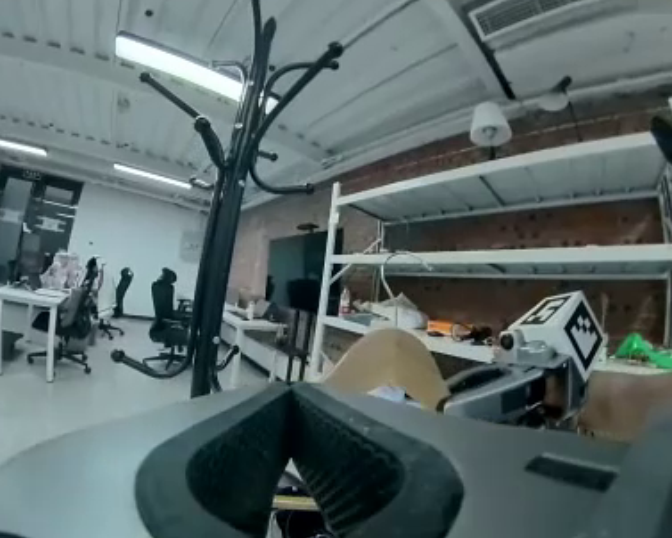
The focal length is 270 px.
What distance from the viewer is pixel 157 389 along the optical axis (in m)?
2.09

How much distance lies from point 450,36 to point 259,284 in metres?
3.47

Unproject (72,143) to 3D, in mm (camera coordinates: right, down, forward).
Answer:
(-3693, -1813, 2472)

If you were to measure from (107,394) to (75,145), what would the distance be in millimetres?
3516

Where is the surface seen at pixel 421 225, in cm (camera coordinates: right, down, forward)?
(66.8, -33.2, 208.2)

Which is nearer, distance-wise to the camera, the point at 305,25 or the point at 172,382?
the point at 305,25

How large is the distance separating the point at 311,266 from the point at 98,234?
4.42 m

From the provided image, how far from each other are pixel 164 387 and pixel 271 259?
5.720 feet

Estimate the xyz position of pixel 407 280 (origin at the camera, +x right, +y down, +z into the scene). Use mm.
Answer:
(557, 92, 2121)

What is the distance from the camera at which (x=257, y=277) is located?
3.80 m

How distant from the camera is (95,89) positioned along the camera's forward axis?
171.9 centimetres

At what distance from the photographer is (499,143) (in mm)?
1277

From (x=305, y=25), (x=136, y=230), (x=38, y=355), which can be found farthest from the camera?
(x=136, y=230)

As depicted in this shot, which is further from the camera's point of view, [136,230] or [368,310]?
[136,230]

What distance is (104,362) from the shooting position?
2212 mm

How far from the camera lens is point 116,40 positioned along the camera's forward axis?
0.93 metres

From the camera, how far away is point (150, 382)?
85.83 inches

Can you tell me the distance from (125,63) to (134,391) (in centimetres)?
296.0

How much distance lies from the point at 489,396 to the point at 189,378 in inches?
121.66

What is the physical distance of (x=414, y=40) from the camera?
146.8 centimetres

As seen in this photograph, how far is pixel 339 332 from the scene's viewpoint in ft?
8.20

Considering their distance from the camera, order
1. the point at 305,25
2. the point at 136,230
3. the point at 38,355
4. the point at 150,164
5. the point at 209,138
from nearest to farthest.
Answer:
the point at 209,138 < the point at 305,25 < the point at 38,355 < the point at 150,164 < the point at 136,230

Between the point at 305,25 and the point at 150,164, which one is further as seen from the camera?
the point at 150,164
